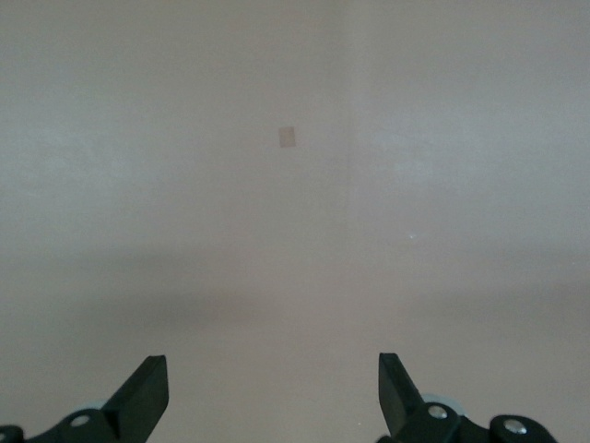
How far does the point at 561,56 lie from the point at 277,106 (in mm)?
439

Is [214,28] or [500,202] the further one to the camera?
[500,202]

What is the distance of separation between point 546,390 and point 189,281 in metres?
0.61

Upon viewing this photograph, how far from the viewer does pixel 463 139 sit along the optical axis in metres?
0.54

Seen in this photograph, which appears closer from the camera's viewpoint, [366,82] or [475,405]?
[366,82]

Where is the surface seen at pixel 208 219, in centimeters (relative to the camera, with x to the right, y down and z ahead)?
(-13.6, -1.0, 54.4)

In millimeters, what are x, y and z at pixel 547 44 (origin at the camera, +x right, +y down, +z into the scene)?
(377, -273, 536)

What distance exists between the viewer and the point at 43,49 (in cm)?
51.5

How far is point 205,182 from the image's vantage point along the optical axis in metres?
0.54

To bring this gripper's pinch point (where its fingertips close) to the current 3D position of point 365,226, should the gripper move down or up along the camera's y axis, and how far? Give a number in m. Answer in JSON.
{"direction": "up", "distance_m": 0.061}

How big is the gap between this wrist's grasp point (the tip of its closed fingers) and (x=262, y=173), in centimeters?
40.4

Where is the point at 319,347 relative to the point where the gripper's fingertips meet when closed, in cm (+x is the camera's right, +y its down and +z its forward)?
(4.5, 13.2, 40.3)

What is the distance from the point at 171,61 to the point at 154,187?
0.19m

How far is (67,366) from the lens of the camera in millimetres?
557

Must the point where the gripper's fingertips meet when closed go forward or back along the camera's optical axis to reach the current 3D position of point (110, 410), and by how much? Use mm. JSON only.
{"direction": "back", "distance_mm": 50}

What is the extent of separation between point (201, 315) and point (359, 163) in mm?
339

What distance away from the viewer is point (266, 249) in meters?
0.55

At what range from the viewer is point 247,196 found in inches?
21.38

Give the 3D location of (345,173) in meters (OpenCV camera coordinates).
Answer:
(0.072, -0.080, 0.544)

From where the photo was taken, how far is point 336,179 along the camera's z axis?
544 millimetres

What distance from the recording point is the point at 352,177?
1.787 feet

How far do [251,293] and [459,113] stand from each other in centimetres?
42.2

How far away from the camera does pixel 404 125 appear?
54.0 centimetres

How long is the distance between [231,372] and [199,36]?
0.51m
